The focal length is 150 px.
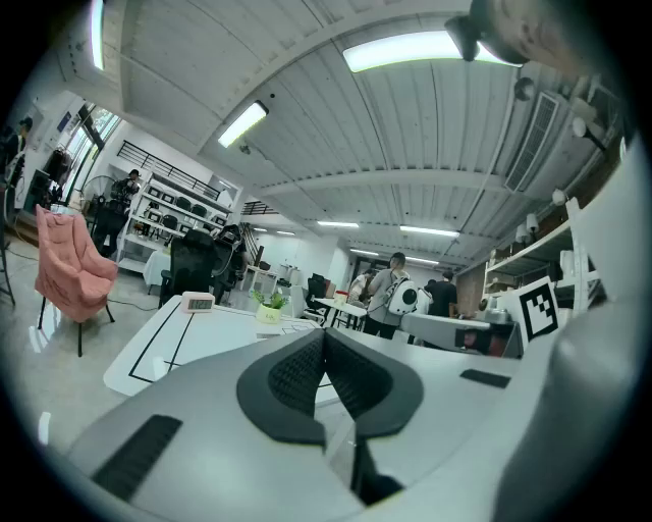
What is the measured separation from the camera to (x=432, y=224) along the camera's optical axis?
10.693 feet

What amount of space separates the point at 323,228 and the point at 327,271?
1.39 metres

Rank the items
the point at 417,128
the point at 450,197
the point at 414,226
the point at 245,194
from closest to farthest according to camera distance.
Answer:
the point at 417,128 < the point at 450,197 < the point at 414,226 < the point at 245,194

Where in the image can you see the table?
[164,342]

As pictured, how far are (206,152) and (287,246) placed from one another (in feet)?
11.58

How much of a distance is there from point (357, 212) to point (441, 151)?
253.8 centimetres

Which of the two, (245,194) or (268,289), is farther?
(268,289)

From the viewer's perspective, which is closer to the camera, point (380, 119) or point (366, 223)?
point (380, 119)

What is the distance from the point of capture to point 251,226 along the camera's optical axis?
5.47 meters

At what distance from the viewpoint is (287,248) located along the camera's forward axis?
16.747 ft

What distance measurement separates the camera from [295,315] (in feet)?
4.86

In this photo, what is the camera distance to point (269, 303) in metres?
0.76

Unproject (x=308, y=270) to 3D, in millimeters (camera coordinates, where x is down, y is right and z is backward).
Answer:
(440, -491, -4822)

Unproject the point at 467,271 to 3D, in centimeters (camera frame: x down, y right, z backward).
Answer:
(49.7, 475.2, -399.9)

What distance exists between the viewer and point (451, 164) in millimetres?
1551

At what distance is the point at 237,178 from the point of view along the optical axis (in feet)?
10.76

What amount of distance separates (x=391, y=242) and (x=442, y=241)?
158.4 centimetres

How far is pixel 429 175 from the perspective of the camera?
5.920ft
